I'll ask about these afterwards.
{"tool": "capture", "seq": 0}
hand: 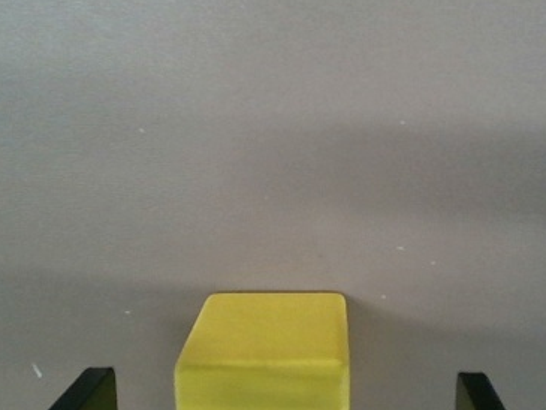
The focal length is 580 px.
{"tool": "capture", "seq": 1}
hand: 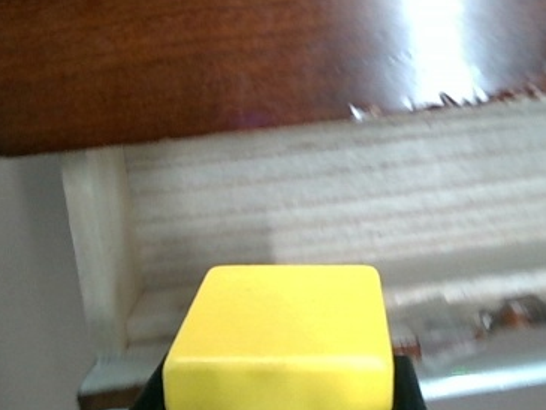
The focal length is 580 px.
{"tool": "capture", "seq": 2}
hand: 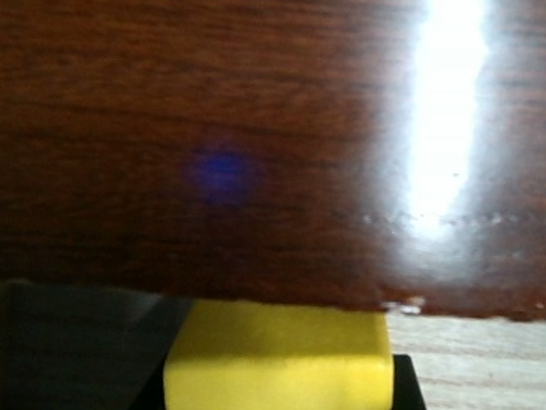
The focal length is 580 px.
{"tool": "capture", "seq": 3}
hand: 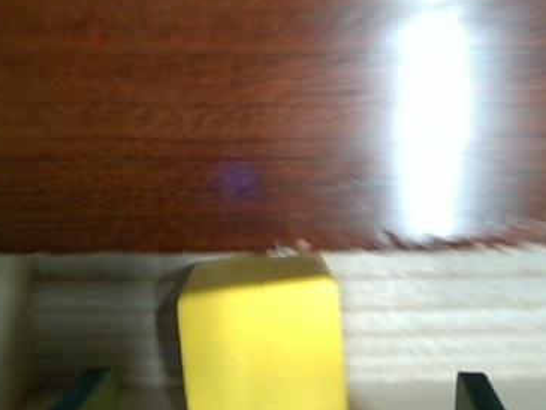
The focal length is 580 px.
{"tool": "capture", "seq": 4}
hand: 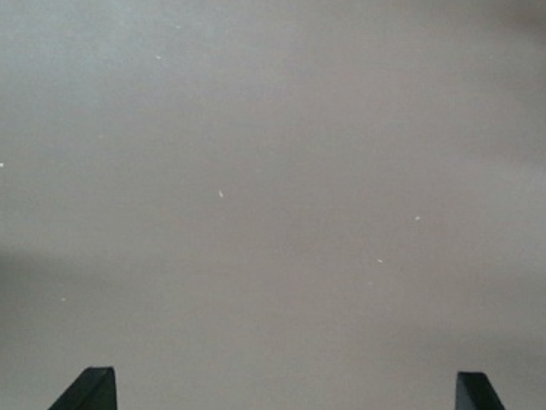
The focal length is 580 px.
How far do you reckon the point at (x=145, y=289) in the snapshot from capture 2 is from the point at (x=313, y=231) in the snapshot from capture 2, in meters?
0.027 meters
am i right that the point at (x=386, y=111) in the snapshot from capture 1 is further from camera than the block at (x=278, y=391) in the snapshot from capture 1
yes
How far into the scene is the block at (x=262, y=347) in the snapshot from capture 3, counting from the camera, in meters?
0.189 meters
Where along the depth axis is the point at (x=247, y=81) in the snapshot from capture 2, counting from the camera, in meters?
0.088 meters
